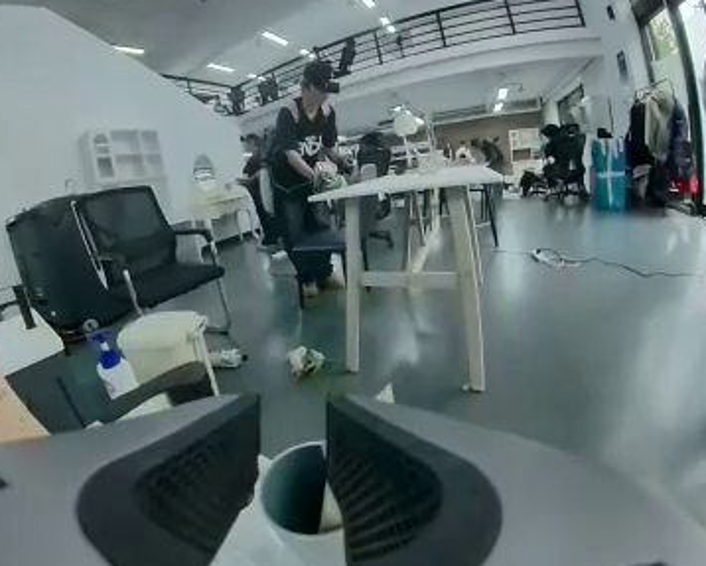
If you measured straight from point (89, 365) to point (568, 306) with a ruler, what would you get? About 2.68 meters.
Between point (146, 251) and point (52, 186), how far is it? 2.00 meters
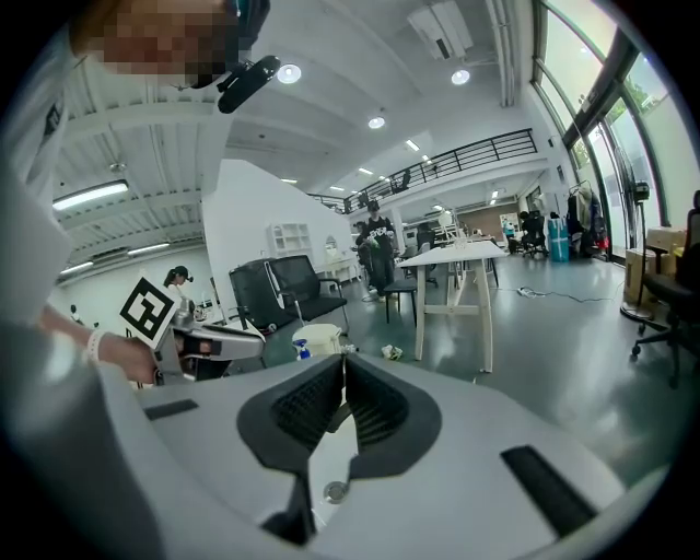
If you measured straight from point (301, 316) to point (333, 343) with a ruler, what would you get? About 0.46 meters.
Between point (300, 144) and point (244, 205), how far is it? 4.46 meters
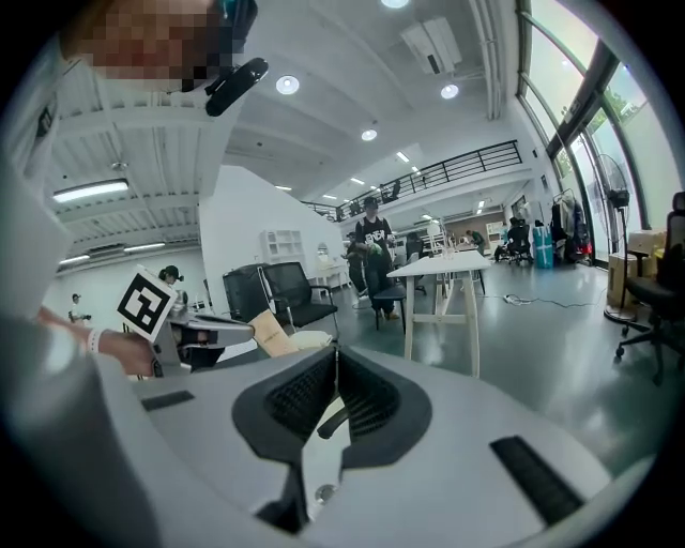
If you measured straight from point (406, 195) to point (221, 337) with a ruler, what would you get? About 6.33 meters.
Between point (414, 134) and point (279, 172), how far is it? 5.65 meters
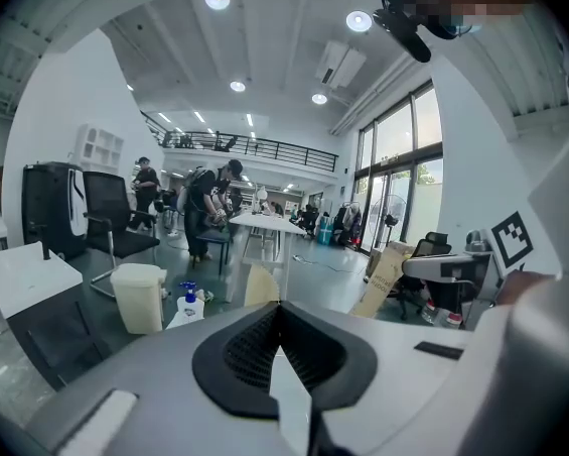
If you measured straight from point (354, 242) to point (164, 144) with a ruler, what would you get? About 8.54 meters.
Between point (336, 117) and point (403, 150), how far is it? 3.45 meters
